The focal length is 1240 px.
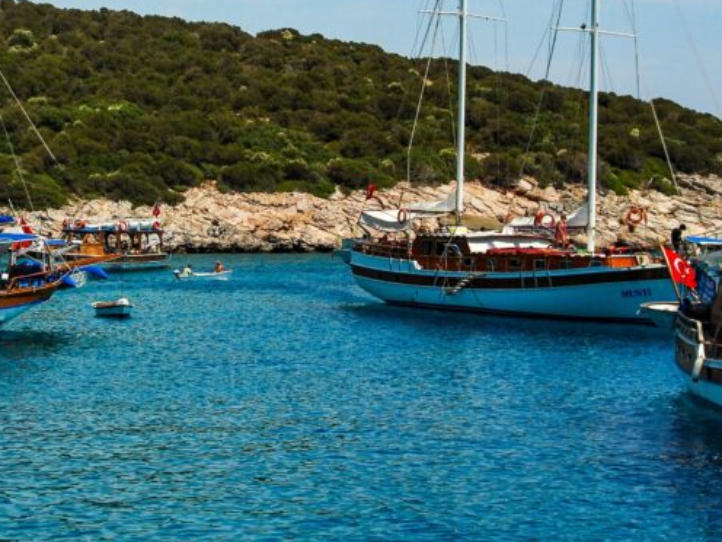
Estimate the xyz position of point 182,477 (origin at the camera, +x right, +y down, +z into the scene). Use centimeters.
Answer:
(-367, 423, 2541)

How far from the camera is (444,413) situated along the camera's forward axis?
1324 inches

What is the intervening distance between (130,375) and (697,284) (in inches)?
707

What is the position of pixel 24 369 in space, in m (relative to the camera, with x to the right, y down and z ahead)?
(-10.95, 3.22, 39.60)

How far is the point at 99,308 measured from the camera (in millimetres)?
56237

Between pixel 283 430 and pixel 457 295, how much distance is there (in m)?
30.2

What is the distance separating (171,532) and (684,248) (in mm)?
30400

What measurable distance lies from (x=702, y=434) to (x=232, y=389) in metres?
13.3

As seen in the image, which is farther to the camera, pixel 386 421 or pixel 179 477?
pixel 386 421

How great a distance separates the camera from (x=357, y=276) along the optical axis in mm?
66053

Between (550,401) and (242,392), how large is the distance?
346 inches

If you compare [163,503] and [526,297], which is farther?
[526,297]

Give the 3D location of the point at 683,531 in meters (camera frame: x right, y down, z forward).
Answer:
(5.58, 4.51, 22.55)

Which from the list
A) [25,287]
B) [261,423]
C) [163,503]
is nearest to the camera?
[163,503]

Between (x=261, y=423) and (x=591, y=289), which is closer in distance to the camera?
(x=261, y=423)

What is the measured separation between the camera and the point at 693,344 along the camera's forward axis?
34.5 m

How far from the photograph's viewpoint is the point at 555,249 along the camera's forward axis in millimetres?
58663

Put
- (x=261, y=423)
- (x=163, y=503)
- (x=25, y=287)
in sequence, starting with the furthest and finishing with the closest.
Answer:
(x=25, y=287)
(x=261, y=423)
(x=163, y=503)

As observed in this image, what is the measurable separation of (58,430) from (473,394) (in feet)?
41.9

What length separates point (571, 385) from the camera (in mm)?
38741

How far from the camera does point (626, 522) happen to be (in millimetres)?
22983

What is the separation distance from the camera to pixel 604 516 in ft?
76.6

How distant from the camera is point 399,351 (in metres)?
46.5
